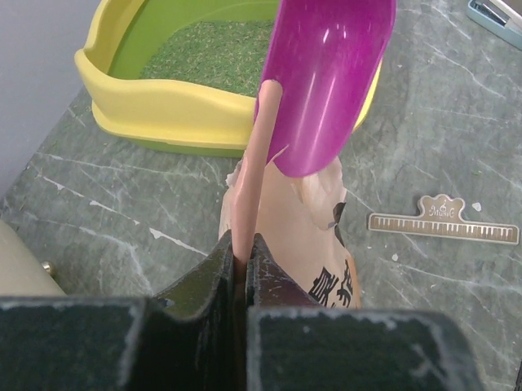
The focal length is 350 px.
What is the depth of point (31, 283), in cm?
31.7
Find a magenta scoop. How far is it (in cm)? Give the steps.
Location: (332, 32)
Edges: (264, 68), (366, 94)
Span in the image = √((366 − 264)² + (94 − 68)²) = 105 px
Actual span ≈ 5.4 cm
Depth = focal length × actual span / span in the image = 350 × 5.4 / 105 = 18.0 cm
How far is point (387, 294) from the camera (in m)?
0.373
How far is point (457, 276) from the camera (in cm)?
36.4
